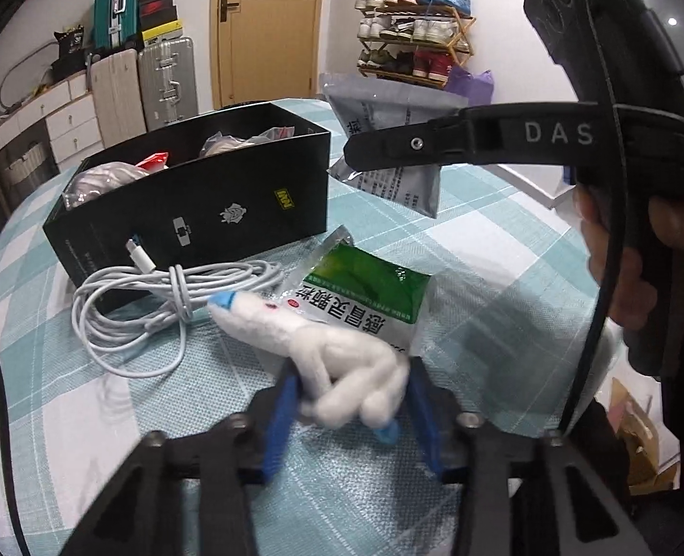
Q: Of the black box seen at (199,210) and the point at (312,504), which sits deeper in the scene?
A: black box seen at (199,210)
Q: From the camera's point of view, is the green sachet seen at (371,296) more than 20 centimetres away?
A: Nope
Q: How far into the scene is the point at (453,327), counting from the camera in centimetres?
A: 15.6
Q: Depth estimate for the point at (222,380), please. In centimetres, please.
A: 12.6
Q: What's the distance to the point at (126,267) from the camera position in centimetres?
A: 12.5
Q: whats closer to the camera the point at (281,87) or the point at (488,100)
A: point at (488,100)
Q: From where this photo was taken, how far away is the point at (522,92) in centimetres?
A: 98.9
